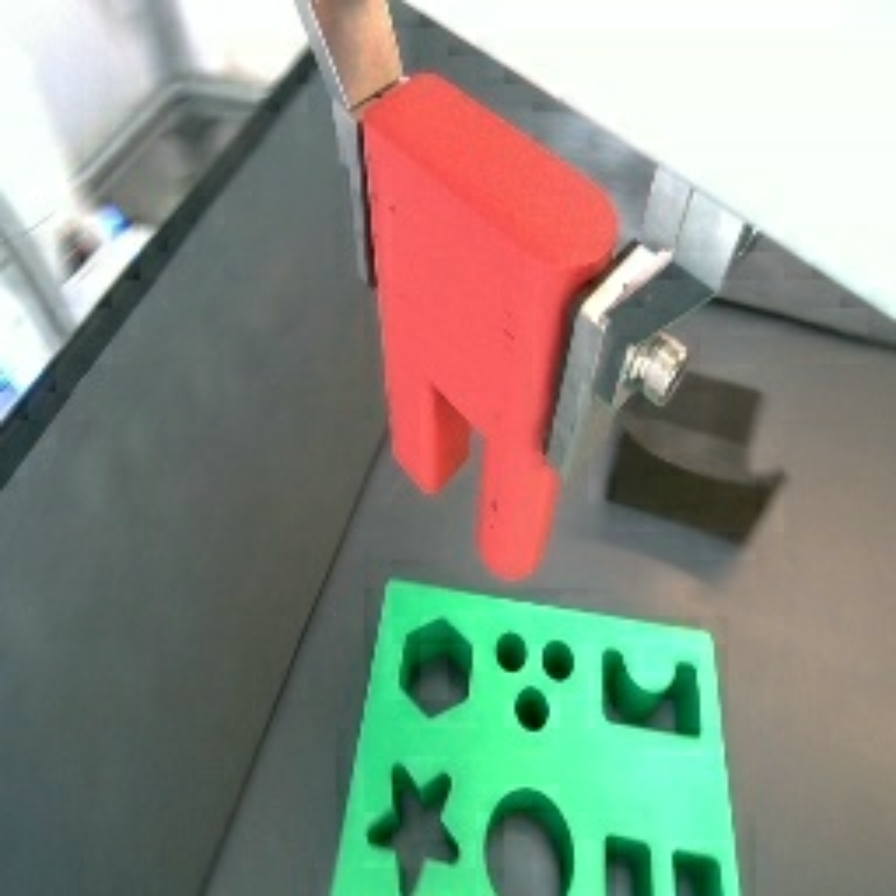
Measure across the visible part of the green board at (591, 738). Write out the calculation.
Real span ~ 22.9 cm
Opposite edges: (362, 738), (722, 738)
Apparent span = 722 - 362 = 360 px
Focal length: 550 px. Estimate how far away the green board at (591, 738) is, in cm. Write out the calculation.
Depth = focal length * real span / apparent span = 550 * 22.9 / 360 = 35.0 cm
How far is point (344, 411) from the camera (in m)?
0.50
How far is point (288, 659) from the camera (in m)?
0.42
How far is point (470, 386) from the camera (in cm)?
14.9
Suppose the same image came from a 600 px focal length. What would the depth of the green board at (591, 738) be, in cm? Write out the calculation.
Depth = focal length * real span / apparent span = 600 * 22.9 / 360 = 38.2 cm
